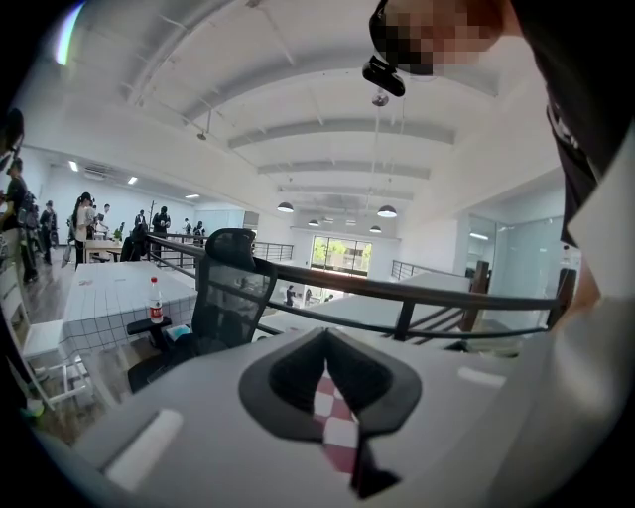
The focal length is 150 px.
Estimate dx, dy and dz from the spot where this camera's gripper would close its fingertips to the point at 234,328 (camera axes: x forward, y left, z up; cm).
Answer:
(47.4, 40.1, -28.8)

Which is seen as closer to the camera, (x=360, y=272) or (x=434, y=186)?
(x=434, y=186)

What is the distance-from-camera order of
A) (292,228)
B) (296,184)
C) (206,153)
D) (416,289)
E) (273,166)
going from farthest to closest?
(292,228), (296,184), (273,166), (206,153), (416,289)

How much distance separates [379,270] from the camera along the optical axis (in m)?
5.528

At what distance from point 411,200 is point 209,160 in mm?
6414

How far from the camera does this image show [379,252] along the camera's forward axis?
552.6cm

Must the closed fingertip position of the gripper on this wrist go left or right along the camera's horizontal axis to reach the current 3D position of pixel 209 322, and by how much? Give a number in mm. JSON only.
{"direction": "left", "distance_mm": 573}

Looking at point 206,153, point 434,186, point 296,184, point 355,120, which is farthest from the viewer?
point 296,184

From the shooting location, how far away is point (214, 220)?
4.637 meters

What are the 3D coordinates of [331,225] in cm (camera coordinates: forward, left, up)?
(602.6, -43.2, 115.5)

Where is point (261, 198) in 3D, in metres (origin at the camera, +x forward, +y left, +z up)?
(5.003, 2.153, 1.986)

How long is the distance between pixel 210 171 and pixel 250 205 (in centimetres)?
171.8

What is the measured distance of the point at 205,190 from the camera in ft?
10.436

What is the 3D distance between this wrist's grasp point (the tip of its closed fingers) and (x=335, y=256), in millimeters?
5849

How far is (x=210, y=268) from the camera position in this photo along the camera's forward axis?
0.700 metres

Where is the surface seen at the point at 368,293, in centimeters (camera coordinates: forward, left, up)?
(65.4, -21.5, -17.9)

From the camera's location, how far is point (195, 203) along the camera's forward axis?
4399mm

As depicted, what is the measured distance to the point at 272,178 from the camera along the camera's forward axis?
502.6 cm

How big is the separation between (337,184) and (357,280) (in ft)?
16.633

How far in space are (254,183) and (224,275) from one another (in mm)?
4969

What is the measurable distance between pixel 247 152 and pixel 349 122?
2.964m

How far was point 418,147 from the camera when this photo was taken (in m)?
2.593

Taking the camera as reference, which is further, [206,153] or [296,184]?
[296,184]

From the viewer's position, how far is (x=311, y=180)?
4932 millimetres

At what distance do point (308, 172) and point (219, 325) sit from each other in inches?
182.92

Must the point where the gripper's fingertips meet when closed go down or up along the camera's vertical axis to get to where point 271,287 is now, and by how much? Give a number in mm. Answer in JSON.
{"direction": "down", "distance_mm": 87}

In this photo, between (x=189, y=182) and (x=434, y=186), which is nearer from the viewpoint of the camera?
(x=189, y=182)
